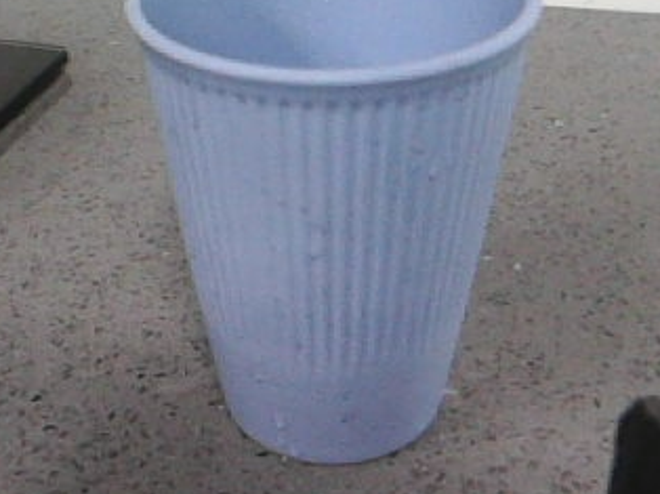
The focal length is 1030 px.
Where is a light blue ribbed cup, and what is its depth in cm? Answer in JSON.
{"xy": [299, 30], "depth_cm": 22.8}
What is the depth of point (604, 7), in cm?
46.8
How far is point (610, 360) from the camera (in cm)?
26.9
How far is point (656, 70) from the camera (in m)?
0.411
